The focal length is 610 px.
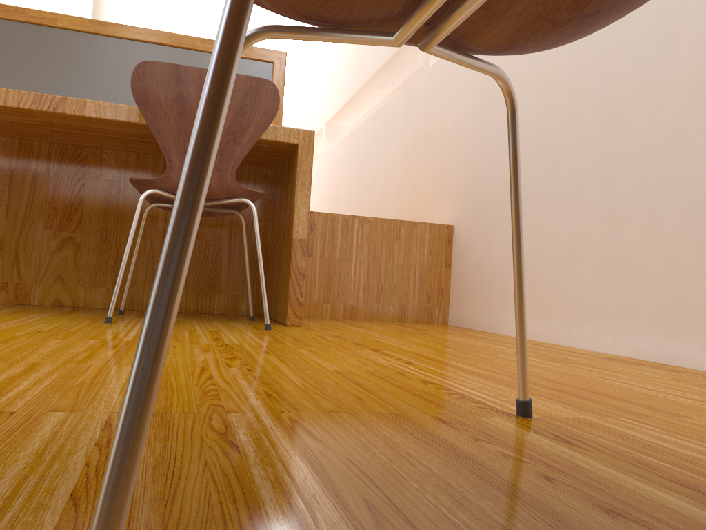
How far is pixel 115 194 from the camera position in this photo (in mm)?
2150

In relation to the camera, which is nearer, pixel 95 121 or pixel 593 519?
pixel 593 519

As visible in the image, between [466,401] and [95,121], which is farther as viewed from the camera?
[95,121]

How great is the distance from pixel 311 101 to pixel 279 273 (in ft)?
13.0

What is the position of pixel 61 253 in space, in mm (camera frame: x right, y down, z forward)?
(-1002, -39, 2099)

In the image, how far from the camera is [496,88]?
229 cm

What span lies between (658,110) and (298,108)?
5.90 m

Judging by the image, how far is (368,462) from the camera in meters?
0.46

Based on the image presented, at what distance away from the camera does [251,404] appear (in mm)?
649

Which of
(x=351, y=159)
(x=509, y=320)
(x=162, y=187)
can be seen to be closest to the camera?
(x=162, y=187)

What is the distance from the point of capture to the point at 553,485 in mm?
434

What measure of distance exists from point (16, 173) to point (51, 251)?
0.93 feet

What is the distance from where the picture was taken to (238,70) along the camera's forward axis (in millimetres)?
2322

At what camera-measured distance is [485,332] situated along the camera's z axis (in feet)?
7.06

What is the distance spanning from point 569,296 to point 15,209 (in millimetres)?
1810

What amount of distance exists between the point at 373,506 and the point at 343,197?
13.2ft

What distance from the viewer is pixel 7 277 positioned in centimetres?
205

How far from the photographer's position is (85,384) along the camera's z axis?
0.70m

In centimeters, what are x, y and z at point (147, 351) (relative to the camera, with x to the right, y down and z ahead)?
(-8, 3, 24)

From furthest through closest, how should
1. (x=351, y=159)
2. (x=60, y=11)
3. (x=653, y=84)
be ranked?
(x=60, y=11), (x=351, y=159), (x=653, y=84)

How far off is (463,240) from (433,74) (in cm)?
91

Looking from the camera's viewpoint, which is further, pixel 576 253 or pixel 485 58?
pixel 485 58

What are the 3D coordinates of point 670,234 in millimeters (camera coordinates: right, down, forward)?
(739, -70, 1424)
